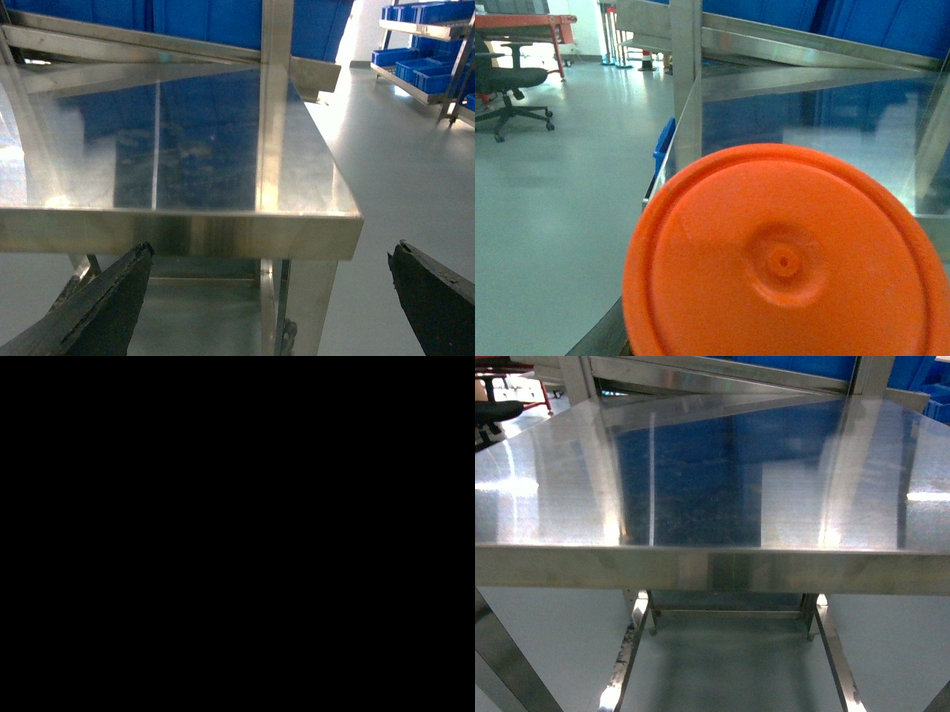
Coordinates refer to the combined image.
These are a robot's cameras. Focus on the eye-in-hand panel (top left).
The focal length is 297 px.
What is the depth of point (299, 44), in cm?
72.0
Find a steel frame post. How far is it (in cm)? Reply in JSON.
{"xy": [274, 44], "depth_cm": 64.6}
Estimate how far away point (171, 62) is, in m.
0.69
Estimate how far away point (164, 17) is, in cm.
70.2
